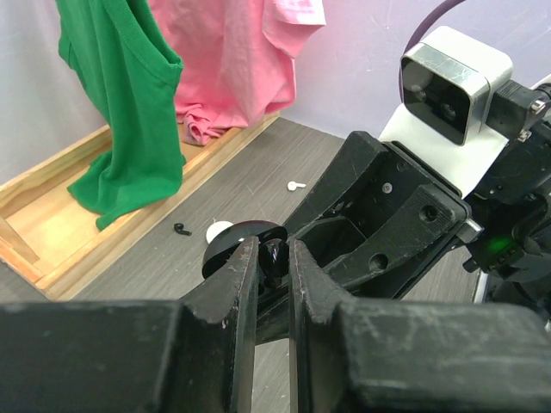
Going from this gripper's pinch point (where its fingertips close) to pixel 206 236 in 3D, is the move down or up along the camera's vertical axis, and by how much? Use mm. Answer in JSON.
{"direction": "down", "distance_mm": 28}

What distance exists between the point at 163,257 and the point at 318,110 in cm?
46.9

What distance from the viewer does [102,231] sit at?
47.5 centimetres

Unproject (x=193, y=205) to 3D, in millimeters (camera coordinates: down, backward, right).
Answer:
(-5, -581, -142)

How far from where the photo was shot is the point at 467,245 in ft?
0.891

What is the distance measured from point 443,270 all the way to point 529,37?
0.362m

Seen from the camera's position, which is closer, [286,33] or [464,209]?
[464,209]

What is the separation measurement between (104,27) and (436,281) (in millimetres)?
519

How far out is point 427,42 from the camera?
148 mm

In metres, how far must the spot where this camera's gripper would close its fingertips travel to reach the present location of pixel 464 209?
0.090

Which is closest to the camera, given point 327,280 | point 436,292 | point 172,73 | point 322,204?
point 327,280

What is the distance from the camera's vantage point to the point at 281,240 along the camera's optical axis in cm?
15.7

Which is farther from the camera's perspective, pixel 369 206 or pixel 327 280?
pixel 369 206

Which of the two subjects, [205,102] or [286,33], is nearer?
[286,33]

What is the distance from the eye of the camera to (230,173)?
639 millimetres

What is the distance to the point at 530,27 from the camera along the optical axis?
18.90 inches

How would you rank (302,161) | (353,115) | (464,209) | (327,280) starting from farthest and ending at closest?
(353,115) > (302,161) > (464,209) > (327,280)

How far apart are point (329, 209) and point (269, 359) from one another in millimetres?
289

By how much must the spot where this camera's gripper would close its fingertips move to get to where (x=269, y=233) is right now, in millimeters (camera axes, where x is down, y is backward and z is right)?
(-4, -17, -1)

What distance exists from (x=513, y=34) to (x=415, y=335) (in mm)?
634

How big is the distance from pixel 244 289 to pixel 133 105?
1.361 ft

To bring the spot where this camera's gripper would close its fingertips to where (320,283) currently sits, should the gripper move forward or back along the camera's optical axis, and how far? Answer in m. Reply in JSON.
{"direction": "back", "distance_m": 0.055}

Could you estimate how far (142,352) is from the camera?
0.103 feet

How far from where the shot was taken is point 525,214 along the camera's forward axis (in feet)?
0.764

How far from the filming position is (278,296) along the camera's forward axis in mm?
163

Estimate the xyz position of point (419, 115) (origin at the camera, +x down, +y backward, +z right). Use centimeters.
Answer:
(-4.9, -17.7, 7.6)

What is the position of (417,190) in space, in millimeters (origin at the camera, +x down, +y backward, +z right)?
(-8, -157, 66)
